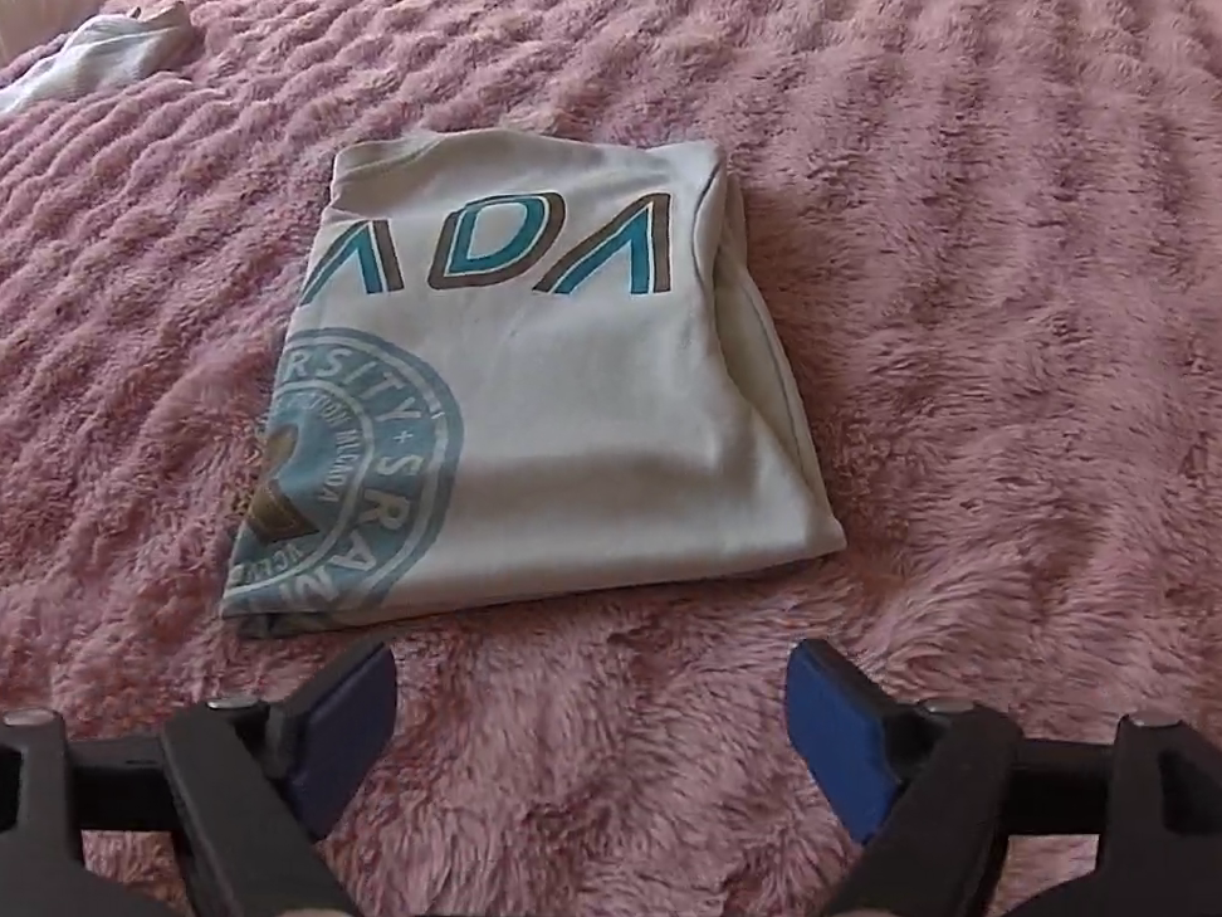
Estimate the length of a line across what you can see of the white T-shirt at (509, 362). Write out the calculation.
Real size ≈ 24.6 cm
Edges: (274, 394), (772, 327)
Size in the image = √((772 − 274)² + (394 − 327)²) = 502 px
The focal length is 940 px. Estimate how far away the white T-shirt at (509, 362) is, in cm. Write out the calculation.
Distance = focal length × real size / size in the image = 940 × 24.6 / 502 = 46.1 cm
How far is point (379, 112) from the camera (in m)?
0.686
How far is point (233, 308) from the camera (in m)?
0.549
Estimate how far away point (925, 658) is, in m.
0.317
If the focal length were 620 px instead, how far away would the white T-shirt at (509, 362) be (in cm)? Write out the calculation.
Distance = focal length × real size / size in the image = 620 × 24.6 / 502 = 30.4 cm
